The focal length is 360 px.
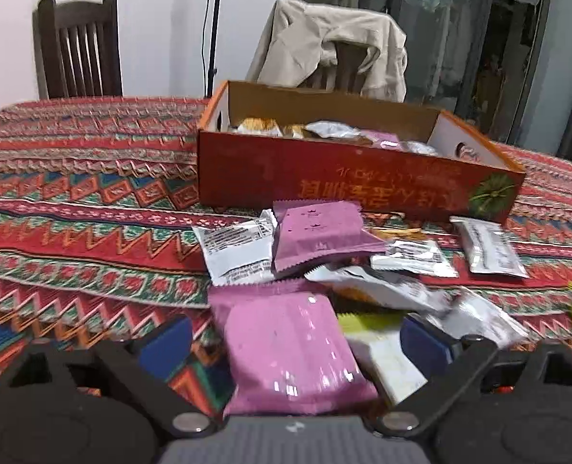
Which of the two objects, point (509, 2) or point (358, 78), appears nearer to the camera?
point (358, 78)

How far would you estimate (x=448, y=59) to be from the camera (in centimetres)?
208.6

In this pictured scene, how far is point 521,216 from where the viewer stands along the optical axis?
1.225ft

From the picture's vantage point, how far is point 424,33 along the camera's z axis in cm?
205.3

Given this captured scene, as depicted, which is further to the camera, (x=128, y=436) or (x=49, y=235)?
(x=49, y=235)

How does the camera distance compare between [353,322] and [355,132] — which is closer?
[353,322]

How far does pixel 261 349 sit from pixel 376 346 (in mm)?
61

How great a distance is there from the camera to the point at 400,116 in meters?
0.485

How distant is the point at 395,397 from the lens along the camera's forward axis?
0.151 metres

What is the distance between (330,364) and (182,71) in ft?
6.231

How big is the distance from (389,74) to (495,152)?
92.2 cm

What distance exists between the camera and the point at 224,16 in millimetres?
1551

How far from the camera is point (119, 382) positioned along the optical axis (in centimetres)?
7.2

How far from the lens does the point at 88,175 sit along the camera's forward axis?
32.5cm

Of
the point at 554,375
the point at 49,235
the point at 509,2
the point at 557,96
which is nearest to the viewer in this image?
the point at 554,375

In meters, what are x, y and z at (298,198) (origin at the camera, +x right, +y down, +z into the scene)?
(0.010, -0.029, 0.306)

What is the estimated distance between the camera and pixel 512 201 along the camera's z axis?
320 millimetres

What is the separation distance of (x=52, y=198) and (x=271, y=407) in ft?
0.917

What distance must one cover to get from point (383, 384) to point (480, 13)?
224.6 cm

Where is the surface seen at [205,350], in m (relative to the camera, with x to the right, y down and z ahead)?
(-0.044, 0.065, 0.185)

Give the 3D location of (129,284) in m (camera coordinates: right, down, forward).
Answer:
(-0.103, 0.034, 0.218)

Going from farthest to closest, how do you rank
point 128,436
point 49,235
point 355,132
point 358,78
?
point 358,78 > point 355,132 > point 49,235 > point 128,436

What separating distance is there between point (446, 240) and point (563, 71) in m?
2.522
